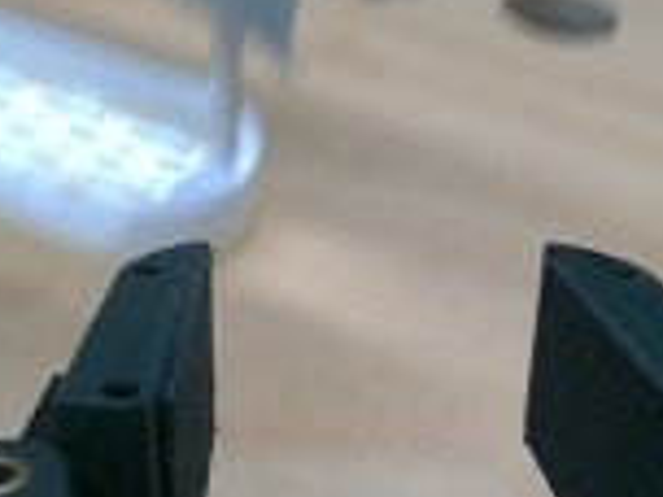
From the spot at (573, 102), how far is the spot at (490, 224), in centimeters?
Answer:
8.6 cm.
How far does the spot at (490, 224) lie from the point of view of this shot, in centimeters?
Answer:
28.9 cm.
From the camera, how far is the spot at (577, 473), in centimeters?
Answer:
9.3 cm.
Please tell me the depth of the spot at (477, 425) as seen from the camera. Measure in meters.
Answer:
0.229 m.
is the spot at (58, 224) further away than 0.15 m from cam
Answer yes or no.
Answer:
Yes.
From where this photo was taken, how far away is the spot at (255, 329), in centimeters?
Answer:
24.6 cm.
